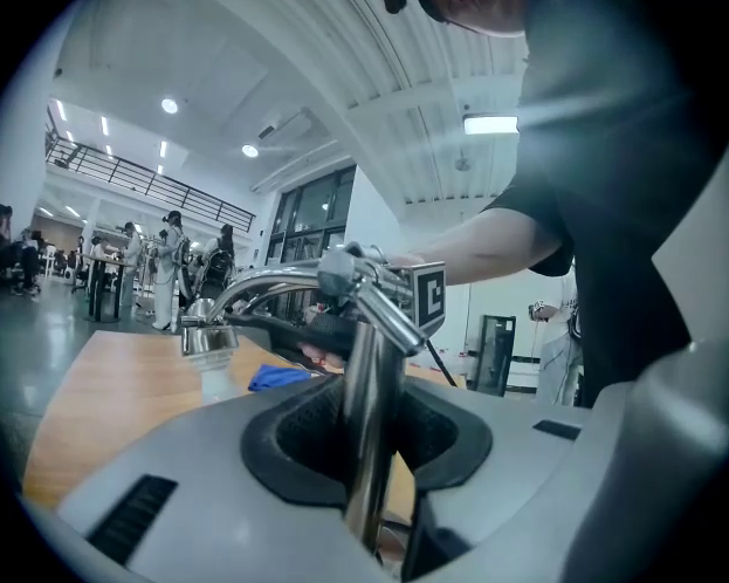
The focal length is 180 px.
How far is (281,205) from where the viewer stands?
5321 mm

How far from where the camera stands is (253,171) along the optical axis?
15.097 ft

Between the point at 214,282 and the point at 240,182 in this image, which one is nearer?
the point at 214,282

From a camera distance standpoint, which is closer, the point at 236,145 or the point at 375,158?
the point at 375,158

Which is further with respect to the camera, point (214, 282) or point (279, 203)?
point (279, 203)

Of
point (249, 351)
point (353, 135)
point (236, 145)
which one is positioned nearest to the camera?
point (249, 351)

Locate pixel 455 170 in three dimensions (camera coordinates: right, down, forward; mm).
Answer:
(1240, -1639, 1963)

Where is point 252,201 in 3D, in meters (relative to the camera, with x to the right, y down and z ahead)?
(-3.905, -3.129, 5.138)

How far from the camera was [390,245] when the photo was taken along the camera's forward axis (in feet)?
10.347

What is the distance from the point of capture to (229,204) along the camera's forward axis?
447.5cm

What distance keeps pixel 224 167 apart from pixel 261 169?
1.228 meters

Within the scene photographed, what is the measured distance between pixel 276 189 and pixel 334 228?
3000 millimetres

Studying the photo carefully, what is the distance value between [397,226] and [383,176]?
3.713 feet

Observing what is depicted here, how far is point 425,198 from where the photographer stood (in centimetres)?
273.3

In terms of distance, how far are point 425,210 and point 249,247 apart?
5.447 meters

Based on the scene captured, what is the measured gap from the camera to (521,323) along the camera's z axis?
7.094ft

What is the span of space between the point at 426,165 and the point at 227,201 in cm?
584.5

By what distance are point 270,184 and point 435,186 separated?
5407 millimetres

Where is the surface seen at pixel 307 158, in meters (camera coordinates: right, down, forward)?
(-1.568, -3.669, 4.053)

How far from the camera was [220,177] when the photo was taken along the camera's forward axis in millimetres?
3987

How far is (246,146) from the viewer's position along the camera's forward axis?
353.9 centimetres

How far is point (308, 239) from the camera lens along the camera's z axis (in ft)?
15.222

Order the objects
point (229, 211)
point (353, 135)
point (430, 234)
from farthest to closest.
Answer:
point (229, 211) > point (430, 234) > point (353, 135)
